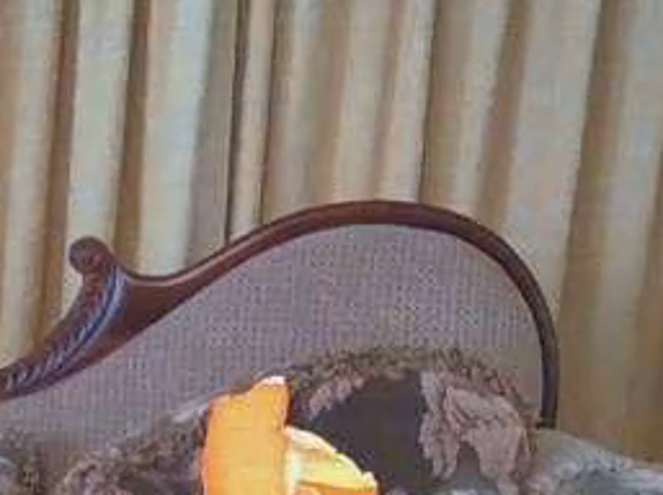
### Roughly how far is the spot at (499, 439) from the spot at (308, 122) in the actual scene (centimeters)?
103.9

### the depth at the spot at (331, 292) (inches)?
65.9

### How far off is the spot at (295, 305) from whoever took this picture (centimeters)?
166.4

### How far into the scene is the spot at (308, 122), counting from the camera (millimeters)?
2291

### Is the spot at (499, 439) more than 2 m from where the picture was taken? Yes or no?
No

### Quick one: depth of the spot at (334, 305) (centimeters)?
166.4

